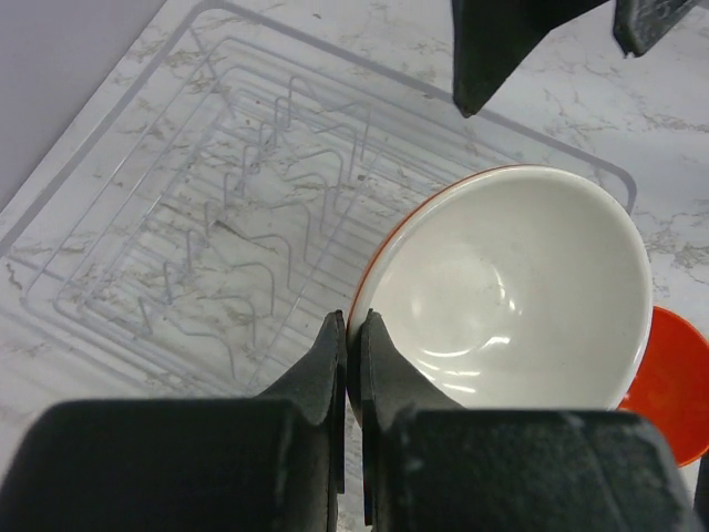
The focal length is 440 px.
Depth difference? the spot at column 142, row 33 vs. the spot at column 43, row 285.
With the spot at column 43, row 285 set to zero depth, the spot at column 142, row 33 sits at 9.6 centimetres.
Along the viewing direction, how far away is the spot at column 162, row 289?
The spot at column 162, row 289 has a depth from the camera of 41.4 centimetres.
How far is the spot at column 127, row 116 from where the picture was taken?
The camera sees the spot at column 127, row 116 at a depth of 47.2 centimetres.
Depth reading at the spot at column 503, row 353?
The distance from the camera to the spot at column 503, row 353 comes out to 17.8 centimetres.
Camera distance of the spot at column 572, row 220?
The image puts the spot at column 572, row 220 at a depth of 15.1 centimetres.
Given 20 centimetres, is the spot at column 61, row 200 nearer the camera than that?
Nope
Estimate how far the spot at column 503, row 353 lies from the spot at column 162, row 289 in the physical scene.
Measured in 3D, the distance from the spot at column 162, row 289 to the spot at column 503, row 353 is 34.3 centimetres.
